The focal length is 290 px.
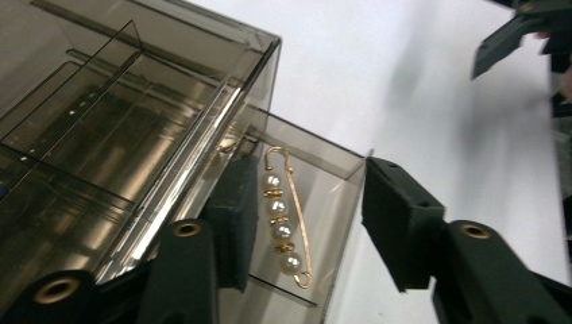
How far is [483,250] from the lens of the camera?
6.1cm

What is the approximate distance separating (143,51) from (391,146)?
0.617ft

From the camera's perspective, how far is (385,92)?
26.4 cm

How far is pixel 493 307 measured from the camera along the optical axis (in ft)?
0.158

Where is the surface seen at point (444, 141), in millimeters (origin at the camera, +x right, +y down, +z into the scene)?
(136, -18, 250)

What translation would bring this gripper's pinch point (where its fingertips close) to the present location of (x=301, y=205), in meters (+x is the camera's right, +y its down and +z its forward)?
(0.001, 0.023, 0.090)

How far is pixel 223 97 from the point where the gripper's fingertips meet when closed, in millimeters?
45

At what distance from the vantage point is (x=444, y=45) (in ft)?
1.007

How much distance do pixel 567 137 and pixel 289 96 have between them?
0.892 feet

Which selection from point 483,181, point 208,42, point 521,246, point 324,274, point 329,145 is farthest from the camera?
point 483,181

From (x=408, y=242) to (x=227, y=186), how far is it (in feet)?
0.162

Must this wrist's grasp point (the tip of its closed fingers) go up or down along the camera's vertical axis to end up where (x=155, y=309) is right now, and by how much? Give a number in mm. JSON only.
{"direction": "down", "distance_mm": 16}

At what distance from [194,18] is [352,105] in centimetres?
16.1

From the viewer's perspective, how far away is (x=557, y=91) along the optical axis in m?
0.307

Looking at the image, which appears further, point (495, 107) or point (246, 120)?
point (495, 107)

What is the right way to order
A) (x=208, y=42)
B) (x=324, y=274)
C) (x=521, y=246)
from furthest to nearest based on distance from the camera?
(x=521, y=246) > (x=324, y=274) > (x=208, y=42)

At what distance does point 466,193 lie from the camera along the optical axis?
0.231 metres

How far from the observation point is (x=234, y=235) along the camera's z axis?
2.85 inches

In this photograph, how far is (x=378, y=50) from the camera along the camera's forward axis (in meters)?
0.286

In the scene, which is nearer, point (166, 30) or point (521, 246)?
point (166, 30)

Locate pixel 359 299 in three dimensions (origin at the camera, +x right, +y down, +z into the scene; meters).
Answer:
(0.046, 0.085, 0.182)

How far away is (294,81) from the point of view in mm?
253

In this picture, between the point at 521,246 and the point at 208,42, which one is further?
the point at 521,246

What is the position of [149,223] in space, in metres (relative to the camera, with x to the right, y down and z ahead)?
(-0.037, 0.017, 0.080)

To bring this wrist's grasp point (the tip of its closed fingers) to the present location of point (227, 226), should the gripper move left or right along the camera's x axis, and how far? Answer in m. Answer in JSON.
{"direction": "left", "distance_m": 0.024}

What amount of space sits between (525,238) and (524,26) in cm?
15.3

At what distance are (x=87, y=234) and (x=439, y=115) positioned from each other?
0.283 metres
